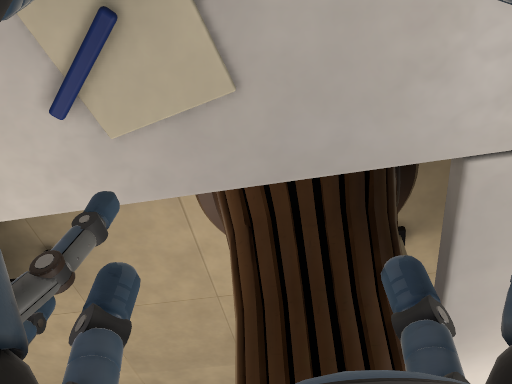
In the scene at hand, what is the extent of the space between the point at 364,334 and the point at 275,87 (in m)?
0.53

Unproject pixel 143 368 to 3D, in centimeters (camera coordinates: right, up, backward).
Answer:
(-60.8, -95.4, -231.8)

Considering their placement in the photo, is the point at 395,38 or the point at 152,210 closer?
the point at 395,38

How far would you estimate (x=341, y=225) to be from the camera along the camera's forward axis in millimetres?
922

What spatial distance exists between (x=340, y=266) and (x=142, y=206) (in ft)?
2.98

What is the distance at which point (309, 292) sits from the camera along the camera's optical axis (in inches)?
34.62

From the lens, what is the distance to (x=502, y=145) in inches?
19.95

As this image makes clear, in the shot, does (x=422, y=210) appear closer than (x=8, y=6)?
No

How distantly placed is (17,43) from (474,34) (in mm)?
455

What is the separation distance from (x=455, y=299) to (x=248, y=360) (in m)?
0.38

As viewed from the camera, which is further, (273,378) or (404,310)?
(273,378)

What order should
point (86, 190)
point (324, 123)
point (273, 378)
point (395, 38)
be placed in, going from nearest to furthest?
point (395, 38)
point (324, 123)
point (86, 190)
point (273, 378)

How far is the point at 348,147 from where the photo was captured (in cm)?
50.9

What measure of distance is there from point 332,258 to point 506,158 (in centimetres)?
43.3

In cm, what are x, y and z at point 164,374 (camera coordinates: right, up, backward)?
(-50.3, -100.4, -235.9)

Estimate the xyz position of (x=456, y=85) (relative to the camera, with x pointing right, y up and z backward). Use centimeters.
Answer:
(21.4, 11.4, -45.8)

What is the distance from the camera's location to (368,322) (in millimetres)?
797

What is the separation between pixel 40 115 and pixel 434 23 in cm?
42.8

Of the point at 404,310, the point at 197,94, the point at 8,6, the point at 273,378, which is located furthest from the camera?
the point at 273,378

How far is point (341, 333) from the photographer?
79.4 cm

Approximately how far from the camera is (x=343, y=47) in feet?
1.42

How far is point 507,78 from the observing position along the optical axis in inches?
17.82

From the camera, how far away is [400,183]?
1133 millimetres
